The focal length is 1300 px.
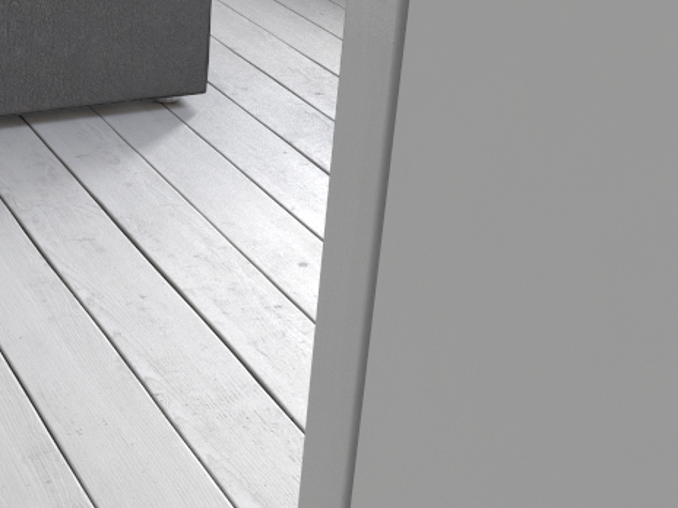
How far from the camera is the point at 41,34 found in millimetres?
2803

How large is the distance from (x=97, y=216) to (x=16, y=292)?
34 centimetres

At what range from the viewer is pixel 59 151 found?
2.79 metres

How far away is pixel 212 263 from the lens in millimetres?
2389

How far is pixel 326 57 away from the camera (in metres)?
3.52

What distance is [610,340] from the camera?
438 mm

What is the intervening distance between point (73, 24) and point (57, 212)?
53 centimetres

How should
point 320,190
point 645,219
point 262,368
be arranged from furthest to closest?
1. point 320,190
2. point 262,368
3. point 645,219

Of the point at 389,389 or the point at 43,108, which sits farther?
the point at 43,108

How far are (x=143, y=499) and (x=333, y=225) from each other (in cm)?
125

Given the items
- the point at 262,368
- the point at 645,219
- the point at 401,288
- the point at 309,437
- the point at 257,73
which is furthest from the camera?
the point at 257,73

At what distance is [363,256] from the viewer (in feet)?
1.92

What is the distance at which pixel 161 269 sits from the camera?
235 cm

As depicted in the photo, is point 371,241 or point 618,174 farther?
point 371,241

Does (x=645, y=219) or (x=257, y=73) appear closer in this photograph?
(x=645, y=219)

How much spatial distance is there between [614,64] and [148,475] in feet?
4.88

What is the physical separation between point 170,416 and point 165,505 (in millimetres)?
207

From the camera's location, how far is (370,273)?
0.59 meters

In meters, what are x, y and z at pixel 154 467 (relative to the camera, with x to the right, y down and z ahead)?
(-0.26, 0.30, 1.83)

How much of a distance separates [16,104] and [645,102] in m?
2.59

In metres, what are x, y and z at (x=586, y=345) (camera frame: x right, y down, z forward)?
(0.08, 0.03, 0.45)

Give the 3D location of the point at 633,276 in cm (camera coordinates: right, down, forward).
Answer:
(9, 1, 42)

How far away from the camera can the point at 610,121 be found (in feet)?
1.38
